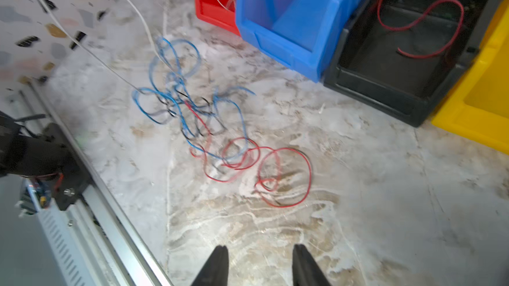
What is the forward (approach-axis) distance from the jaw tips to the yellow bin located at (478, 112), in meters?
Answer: About 0.125 m
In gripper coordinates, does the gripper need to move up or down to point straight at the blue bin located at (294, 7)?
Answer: Up
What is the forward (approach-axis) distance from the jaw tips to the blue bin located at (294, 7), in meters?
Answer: About 0.352 m
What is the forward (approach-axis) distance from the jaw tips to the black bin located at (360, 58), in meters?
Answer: About 0.249 m
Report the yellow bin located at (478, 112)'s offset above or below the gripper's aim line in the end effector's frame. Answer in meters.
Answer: 0.027 m up
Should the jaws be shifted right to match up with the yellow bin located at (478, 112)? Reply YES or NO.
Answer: YES
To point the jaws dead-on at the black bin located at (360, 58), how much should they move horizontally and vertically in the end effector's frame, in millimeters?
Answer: 145 mm to the right, 64 mm up
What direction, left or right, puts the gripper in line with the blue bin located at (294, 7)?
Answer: Right
